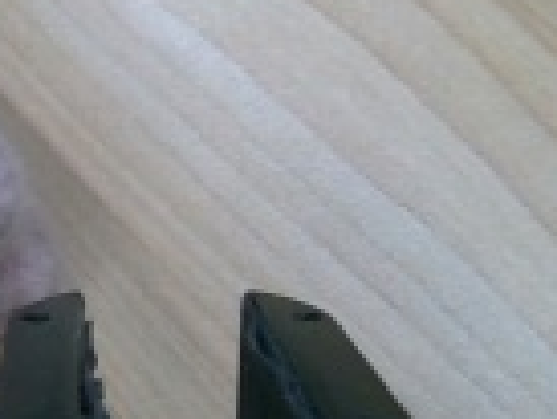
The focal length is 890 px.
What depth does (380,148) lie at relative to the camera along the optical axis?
16.9cm

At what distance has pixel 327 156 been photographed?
0.547 ft

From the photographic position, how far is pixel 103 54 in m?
0.167

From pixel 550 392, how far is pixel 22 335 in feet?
0.333

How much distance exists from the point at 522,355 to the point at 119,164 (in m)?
0.077

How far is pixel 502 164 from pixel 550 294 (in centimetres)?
2.5

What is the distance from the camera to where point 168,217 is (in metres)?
0.158

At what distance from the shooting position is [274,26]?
175 mm

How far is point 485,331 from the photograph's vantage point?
0.160 metres

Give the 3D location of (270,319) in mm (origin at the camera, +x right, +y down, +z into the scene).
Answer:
(-1, 12, 96)

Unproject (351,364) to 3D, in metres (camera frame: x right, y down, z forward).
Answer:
(0.007, 0.015, 0.086)

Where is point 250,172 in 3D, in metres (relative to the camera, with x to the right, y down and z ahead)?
(-0.006, -0.006, 0.163)

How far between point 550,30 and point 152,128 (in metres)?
0.077

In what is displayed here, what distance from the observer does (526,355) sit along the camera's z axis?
6.29 inches

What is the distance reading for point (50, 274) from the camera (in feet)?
0.483

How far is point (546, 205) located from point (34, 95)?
9.4 centimetres

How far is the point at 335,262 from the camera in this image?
0.160 metres

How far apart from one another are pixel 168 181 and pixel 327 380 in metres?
0.084
